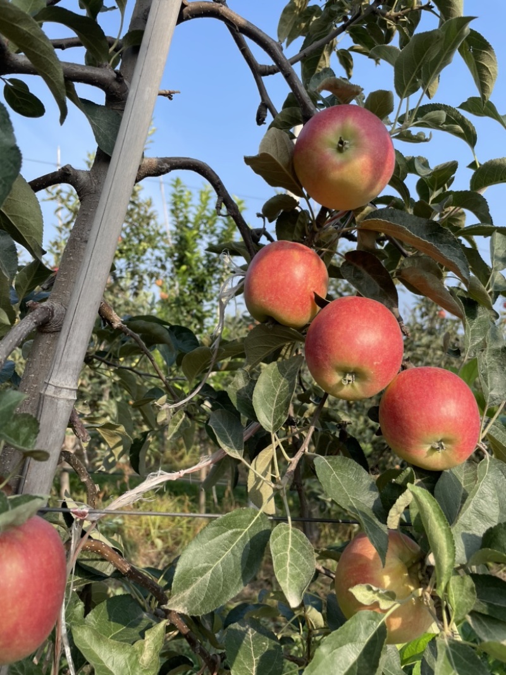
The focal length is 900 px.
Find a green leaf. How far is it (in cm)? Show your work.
Location: (355, 495)
Edges: (327, 457), (386, 555)
Size in pixels = √((386 − 327)² + (555 − 457)²) = 114 px
Real size ≈ 8.4 cm
Distance from the camera = focal length × real size ÷ size in pixels = 900 × 8.4 ÷ 114 = 66.3 cm
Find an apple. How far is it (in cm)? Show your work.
Location: (386, 578)
Edges: (353, 539), (421, 634)
Size in pixels = √((421 − 353)² + (634 − 539)²) = 117 px
Real size ≈ 8.7 cm
Distance from the camera = focal length × real size ÷ size in pixels = 900 × 8.7 ÷ 117 = 66.9 cm
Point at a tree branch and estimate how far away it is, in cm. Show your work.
Location: (209, 176)
Edges: (147, 157), (255, 249)
Size in pixels = √((255 − 147)² + (249 − 157)²) = 142 px
Real size ≈ 13.1 cm
Distance from the camera = focal length × real size ÷ size in pixels = 900 × 13.1 ÷ 142 = 83.0 cm
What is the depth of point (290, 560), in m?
0.642
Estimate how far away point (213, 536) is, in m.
0.657
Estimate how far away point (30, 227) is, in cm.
67.3
